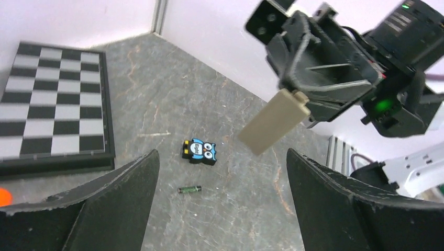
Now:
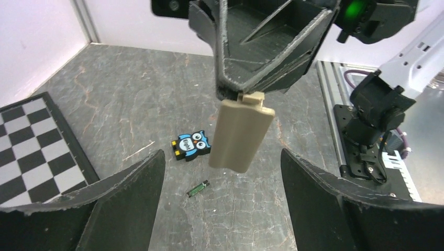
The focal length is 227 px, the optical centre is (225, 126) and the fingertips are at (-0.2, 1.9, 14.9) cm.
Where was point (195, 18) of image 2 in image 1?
[274, 45]
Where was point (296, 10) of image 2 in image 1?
[347, 72]
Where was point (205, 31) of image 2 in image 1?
[277, 55]
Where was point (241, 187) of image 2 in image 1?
[225, 207]
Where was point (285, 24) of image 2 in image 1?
[335, 78]
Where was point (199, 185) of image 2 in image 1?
[192, 187]
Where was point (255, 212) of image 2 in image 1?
[229, 234]
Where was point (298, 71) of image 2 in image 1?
[328, 112]
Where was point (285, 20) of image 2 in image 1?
[336, 75]
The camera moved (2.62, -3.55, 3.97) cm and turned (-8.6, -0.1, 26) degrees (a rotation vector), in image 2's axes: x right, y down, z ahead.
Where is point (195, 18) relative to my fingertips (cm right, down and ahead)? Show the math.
In image 1: (274, 45)
Lens distortion: small
Without the rotation = (274, 45) rotated by (8.6, 0.1, -26) degrees = (227, -10)
Shift in x = 227 - 195 = 32 px
Pixels from centre = 227 - 225 = 2 px
Depth = (focal length · move right - pixels from centre · move ahead) / shift = (227 · 2.62 - 2 · 3.97) / 32 = (594.74 - 7.94) / 32 = 586.8 / 32 = 18.3 cm
Right of the camera = (x - centre x) · depth / focal length = (195 - 225) · 18.3 / 227 = -2.4 cm
Down from the camera = (y - centre y) · depth / focal length = (18 - 126) · 18.3 / 227 = -8.7 cm
From the fingertips = (right, down, depth) - fingertips = (-2.4, -8.7, 18.3) - (-0.2, 1.9, 14.9) = (-2.2, -10.6, 3.4) cm
Between the fingers? no
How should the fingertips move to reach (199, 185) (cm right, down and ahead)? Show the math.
In image 1: (192, 187)
Lens distortion: small
Without the rotation = (192, 187) rotated by (8.6, 0.1, -26) degrees = (215, 161)
Shift in y = 161 - 185 = -24 px
Pixels from centre = 161 - 126 = 35 px
Depth = (focal length · move down - pixels from centre · move ahead) / shift = (227 · (-3.55) - 35 · 3.97) / (-24) = (-805.85 - 138.95) / (-24) = -944.8 / (-24) = 39.4 cm
Right of the camera = (x - centre x) · depth / focal length = (199 - 225) · 39.4 / 227 = -4.5 cm
Down from the camera = (y - centre y) · depth / focal length = (185 - 126) · 39.4 / 227 = 10.2 cm
From the fingertips = (right, down, depth) - fingertips = (-4.5, 10.2, 39.4) - (-0.2, 1.9, 14.9) = (-4.3, 8.3, 24.5) cm
Between the fingers? no
